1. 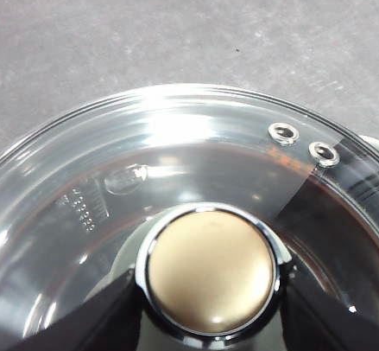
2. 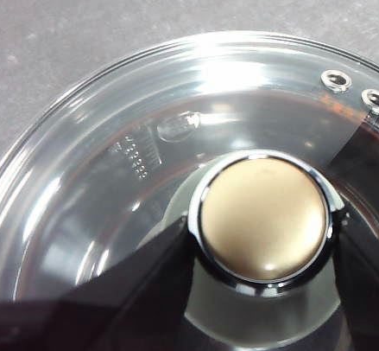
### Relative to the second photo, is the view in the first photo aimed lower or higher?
higher

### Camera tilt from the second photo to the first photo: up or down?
up

